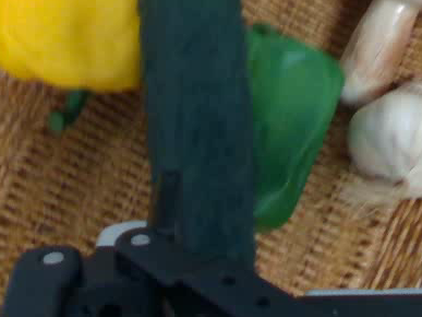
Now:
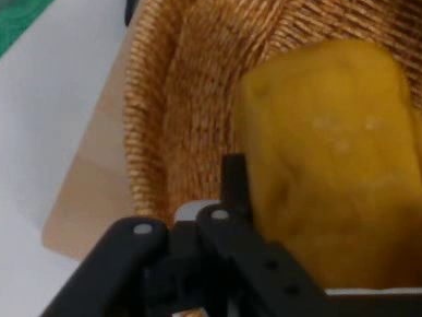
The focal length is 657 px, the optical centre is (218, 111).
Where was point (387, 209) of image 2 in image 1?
out of view
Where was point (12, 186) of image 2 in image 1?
out of view
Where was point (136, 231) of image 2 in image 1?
on the gripper
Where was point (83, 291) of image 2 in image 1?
on the gripper
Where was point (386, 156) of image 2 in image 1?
out of view
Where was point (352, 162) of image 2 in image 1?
out of view
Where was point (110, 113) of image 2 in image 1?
out of view
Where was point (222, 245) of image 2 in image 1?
on the gripper
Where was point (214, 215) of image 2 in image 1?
on the gripper
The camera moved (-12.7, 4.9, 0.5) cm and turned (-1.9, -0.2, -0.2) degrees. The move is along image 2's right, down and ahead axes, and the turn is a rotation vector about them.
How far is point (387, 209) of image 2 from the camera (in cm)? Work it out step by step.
Same point in image 1: out of view, so can't triangulate
Depth by eye: about 15.3 cm
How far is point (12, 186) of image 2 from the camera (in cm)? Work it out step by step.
Same point in image 1: out of view, so can't triangulate
Depth by eye: about 32.6 cm
